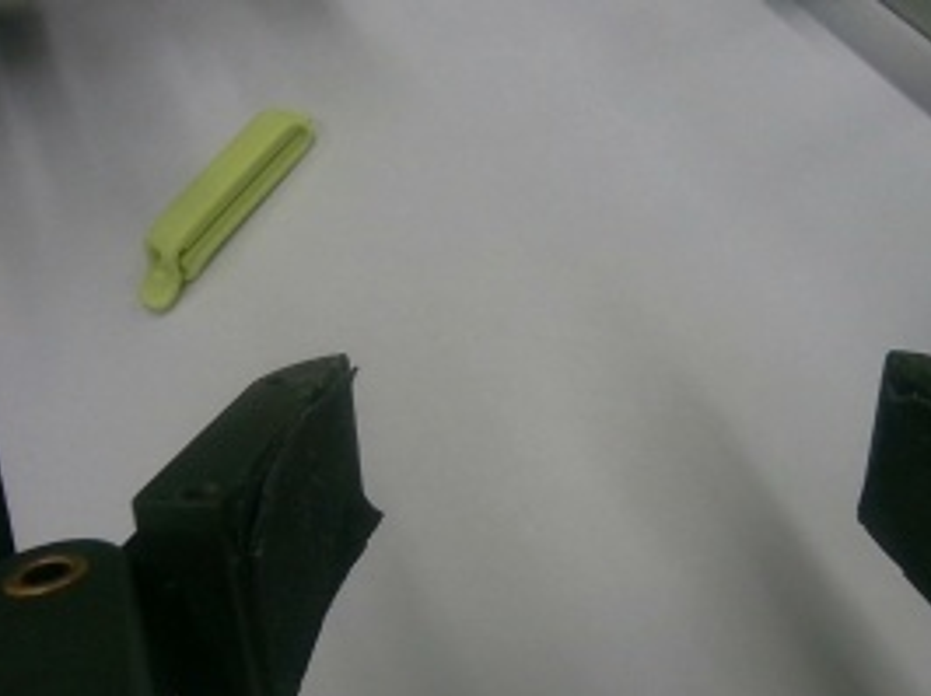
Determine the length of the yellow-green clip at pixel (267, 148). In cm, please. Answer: 6.4
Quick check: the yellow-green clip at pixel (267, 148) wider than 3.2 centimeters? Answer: no
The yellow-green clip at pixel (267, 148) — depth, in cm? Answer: 20.4
